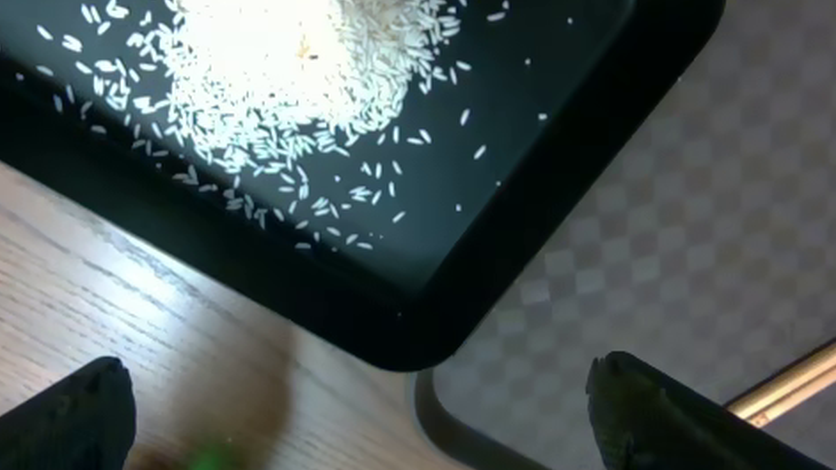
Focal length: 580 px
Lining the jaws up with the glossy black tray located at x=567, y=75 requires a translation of 3 inches right and 0 inches up.
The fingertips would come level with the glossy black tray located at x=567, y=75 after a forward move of 6 inches.
